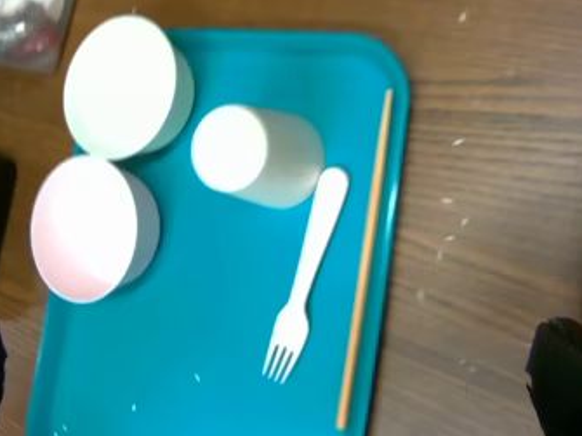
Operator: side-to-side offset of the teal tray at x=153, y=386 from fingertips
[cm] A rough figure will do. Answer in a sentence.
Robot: Compared with the fingertips, the teal tray at x=153, y=386 sits off to the side by 9 cm left.
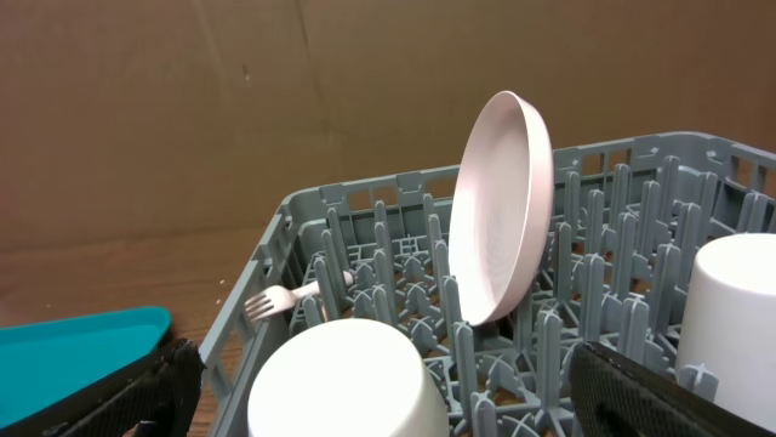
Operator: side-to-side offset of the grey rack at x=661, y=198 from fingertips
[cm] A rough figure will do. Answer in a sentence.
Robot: Compared with the fingertips, the grey rack at x=661, y=198 sits off to the side by 29 cm right.
